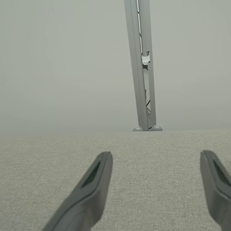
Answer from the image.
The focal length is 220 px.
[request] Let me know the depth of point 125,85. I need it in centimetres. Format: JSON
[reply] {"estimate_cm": 80.1}
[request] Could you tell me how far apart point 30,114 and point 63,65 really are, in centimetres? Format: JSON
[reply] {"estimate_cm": 25.5}
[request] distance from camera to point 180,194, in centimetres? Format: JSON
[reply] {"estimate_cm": 29.4}
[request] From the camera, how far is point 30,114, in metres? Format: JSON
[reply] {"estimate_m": 0.930}
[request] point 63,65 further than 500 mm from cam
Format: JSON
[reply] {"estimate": true}
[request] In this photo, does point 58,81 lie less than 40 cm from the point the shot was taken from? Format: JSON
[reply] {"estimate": false}
